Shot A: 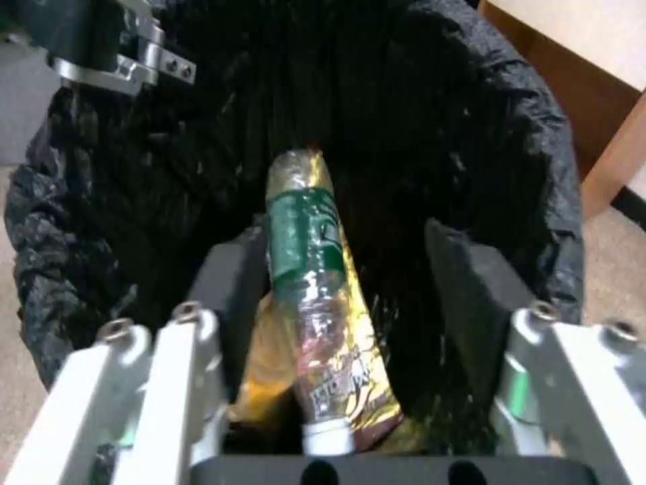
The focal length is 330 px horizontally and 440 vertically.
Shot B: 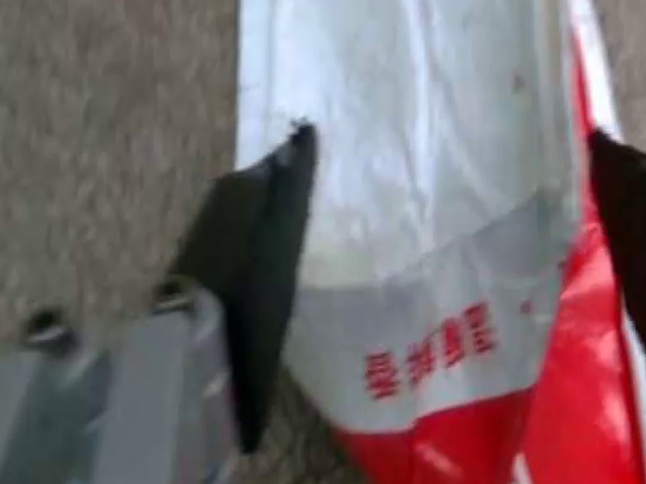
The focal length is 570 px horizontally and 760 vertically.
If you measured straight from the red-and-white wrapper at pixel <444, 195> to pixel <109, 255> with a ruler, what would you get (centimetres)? ~6.8 cm
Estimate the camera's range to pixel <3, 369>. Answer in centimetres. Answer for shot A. I'd say 41.2 cm.
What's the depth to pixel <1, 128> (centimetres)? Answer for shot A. The depth is 55.3 cm.
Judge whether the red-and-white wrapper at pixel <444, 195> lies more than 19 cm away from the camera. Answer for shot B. No
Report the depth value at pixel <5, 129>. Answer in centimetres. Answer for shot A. 56.1 cm, roughly.
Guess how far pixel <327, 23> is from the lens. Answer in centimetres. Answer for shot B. About 13.1 cm.
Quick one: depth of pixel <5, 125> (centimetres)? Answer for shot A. Around 55.9 cm.
